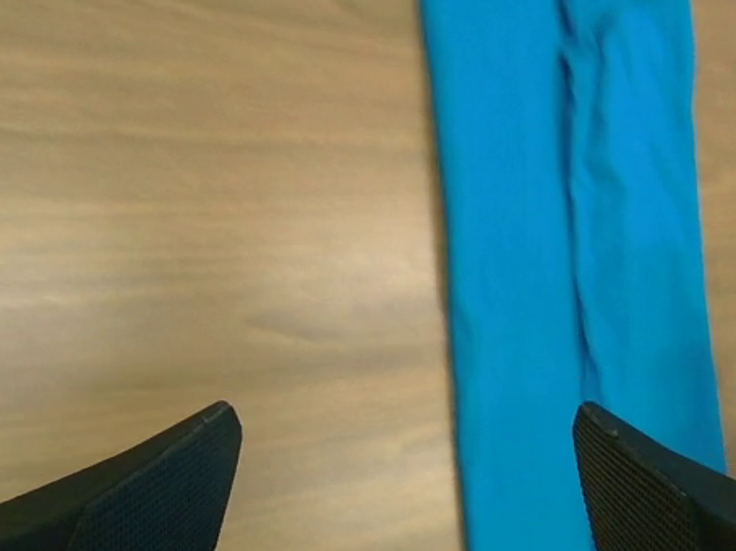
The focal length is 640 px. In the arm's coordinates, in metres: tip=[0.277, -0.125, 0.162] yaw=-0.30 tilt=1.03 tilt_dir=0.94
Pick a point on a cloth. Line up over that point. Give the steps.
Cloth: pixel (560, 44)
Spot straight below the gripper: (257, 399)
Offset right in the image ≈ 0.160 m
Offset up in the image ≈ 0.193 m
Image right, in the arm's axes = (cos(yaw), sin(yaw)) = (cos(-0.30), sin(-0.30)) = (0.955, -0.296)
Image up, in the arm's axes = (-sin(yaw), cos(yaw)) = (0.296, 0.955)
Move = offset right × image right + offset up × image up = 0.160 × (0.955, -0.296) + 0.193 × (0.296, 0.955) = (0.210, 0.137) m
New position = tip + move = (0.277, -0.125) + (0.210, 0.137) = (0.487, 0.012) m
Length of the move = √(0.210² + 0.137²) = 0.251 m
Lined up before the move (within 0.02 m)? 0.251 ≥ 0.02, so no
